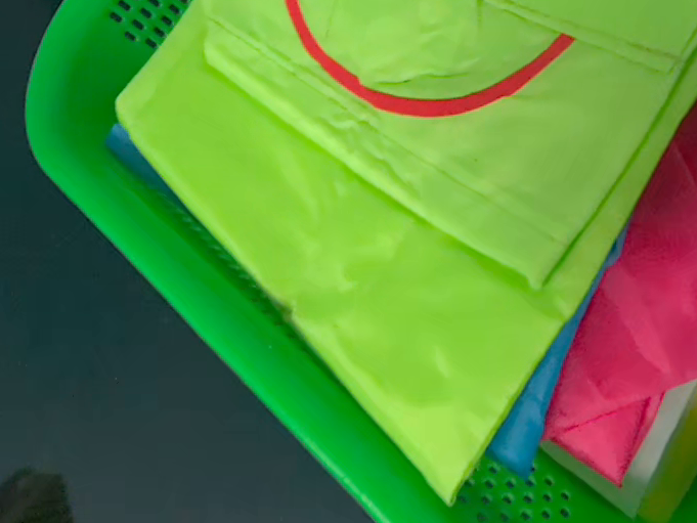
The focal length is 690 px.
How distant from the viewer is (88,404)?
40.1 centimetres

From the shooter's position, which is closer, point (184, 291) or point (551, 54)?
point (551, 54)

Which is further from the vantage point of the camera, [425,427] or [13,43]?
[13,43]

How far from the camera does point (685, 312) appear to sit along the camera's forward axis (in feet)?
0.714

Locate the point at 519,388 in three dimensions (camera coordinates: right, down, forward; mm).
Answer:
(51, 33, 211)

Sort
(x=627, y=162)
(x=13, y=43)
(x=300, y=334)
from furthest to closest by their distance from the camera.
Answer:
1. (x=13, y=43)
2. (x=300, y=334)
3. (x=627, y=162)

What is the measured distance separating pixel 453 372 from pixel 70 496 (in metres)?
0.258

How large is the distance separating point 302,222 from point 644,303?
4.85 inches

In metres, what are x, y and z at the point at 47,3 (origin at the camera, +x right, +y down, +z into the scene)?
(-0.234, -0.189, 0.517)

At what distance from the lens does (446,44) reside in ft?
0.754

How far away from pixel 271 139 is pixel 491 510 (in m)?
0.150

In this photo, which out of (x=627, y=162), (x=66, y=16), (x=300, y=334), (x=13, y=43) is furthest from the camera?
(x=13, y=43)

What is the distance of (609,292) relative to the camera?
0.750 ft

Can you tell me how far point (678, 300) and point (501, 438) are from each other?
6.9 centimetres

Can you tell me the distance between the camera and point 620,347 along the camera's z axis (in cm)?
22.6

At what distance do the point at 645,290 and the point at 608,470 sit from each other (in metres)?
0.055

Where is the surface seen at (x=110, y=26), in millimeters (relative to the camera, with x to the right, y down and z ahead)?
(-121, -113, 339)

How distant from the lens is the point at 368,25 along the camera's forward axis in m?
0.248

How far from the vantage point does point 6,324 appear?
0.439m

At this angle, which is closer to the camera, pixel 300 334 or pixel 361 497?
pixel 361 497

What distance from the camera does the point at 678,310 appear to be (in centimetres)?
21.9

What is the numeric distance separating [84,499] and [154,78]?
211mm

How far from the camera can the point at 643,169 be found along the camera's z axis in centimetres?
19.3
